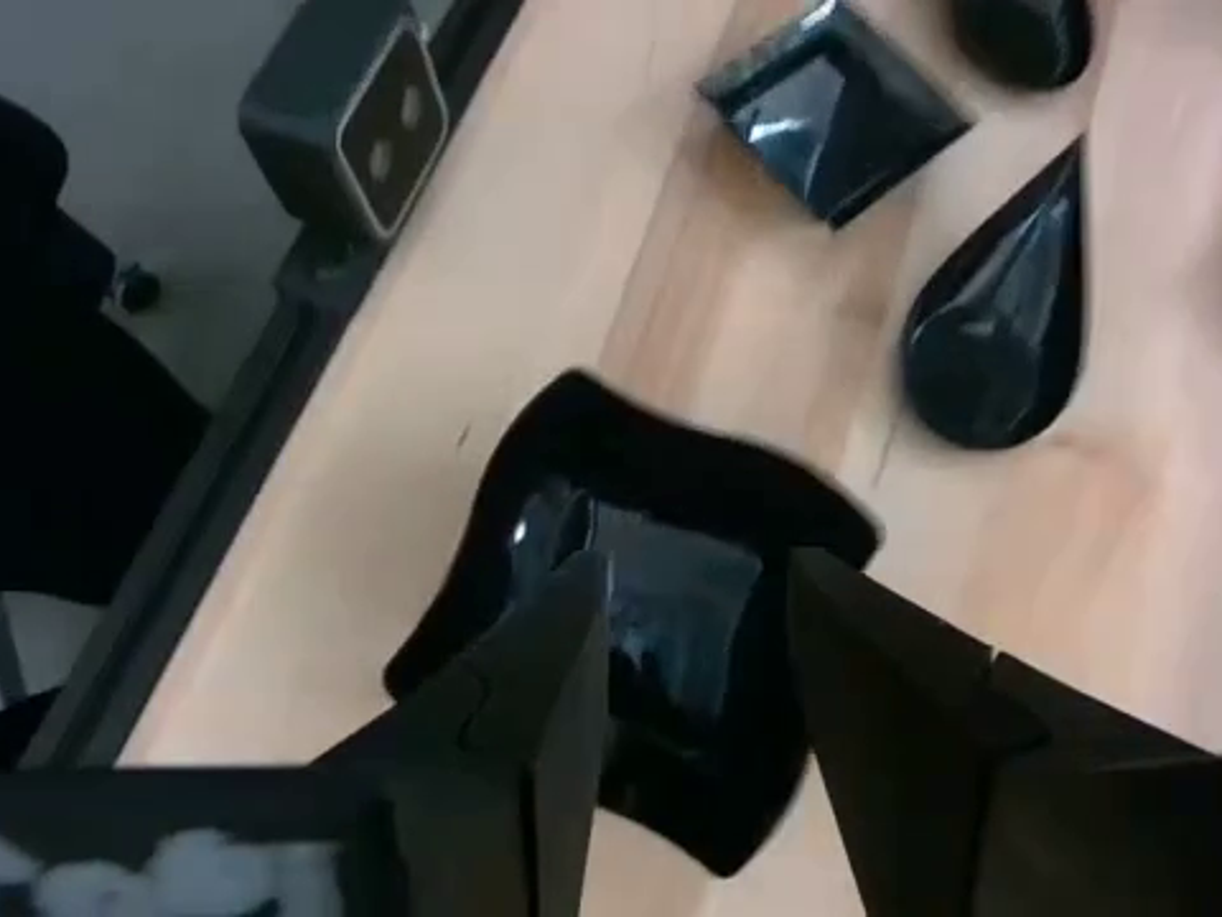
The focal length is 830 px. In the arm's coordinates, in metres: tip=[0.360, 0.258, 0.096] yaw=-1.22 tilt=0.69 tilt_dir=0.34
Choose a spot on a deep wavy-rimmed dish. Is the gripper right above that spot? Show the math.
Deep wavy-rimmed dish: at (642, 520)
Going straight down, the gripper lands at: (675, 663)
Offset right in the image ≈ -0.008 m
Offset up in the image ≈ 0.034 m
Image right, in the arm's axes = (cos(yaw), sin(yaw)) = (cos(-1.22), sin(-1.22)) = (0.344, -0.939)
Image up, in the arm's axes = (-sin(yaw), cos(yaw)) = (0.939, 0.344)
Move = offset right × image right + offset up × image up = -0.008 × (0.344, -0.939) + 0.034 × (0.939, 0.344) = (0.029, 0.019) m
Target = tip + move = (0.360, 0.258) + (0.029, 0.019) = (0.389, 0.277) m
Distance to move = √(0.029² + 0.019²) = 0.035 m
Lined up (within 0.02 m)? 0.035 ≥ 0.02, so no
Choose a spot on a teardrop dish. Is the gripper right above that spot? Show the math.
Teardrop dish: at (1004, 306)
Going straight down, the gripper lands at: (675, 663)
Offset right in the image ≈ 0.092 m
Offset up in the image ≈ 0.095 m
Image right, in the arm's axes = (cos(yaw), sin(yaw)) = (cos(-1.22), sin(-1.22)) = (0.344, -0.939)
Image up, in the arm's axes = (-sin(yaw), cos(yaw)) = (0.939, 0.344)
Move = offset right × image right + offset up × image up = 0.092 × (0.344, -0.939) + 0.095 × (0.939, 0.344) = (0.121, -0.054) m
Target = tip + move = (0.360, 0.258) + (0.121, -0.054) = (0.481, 0.204) m
Distance to move = √(0.121² + (-0.054)²) = 0.133 m
Lined up (within 0.02 m)? 0.133 ≥ 0.02, so no
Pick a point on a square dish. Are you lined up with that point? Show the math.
Square dish: at (833, 110)
Going straight down, the gripper lands at: (675, 663)
Offset right in the image ≈ 0.051 m
Offset up in the image ≈ 0.161 m
Image right, in the arm's axes = (cos(yaw), sin(yaw)) = (cos(-1.22), sin(-1.22)) = (0.344, -0.939)
Image up, in the arm's axes = (-sin(yaw), cos(yaw)) = (0.939, 0.344)
Move = offset right × image right + offset up × image up = 0.051 × (0.344, -0.939) + 0.161 × (0.939, 0.344) = (0.169, 0.007) m
Target = tip + move = (0.360, 0.258) + (0.169, 0.007) = (0.529, 0.265) m
Distance to move = √(0.169² + 0.007²) = 0.169 m
Lined up (within 0.02 m)? 0.169 ≥ 0.02, so no
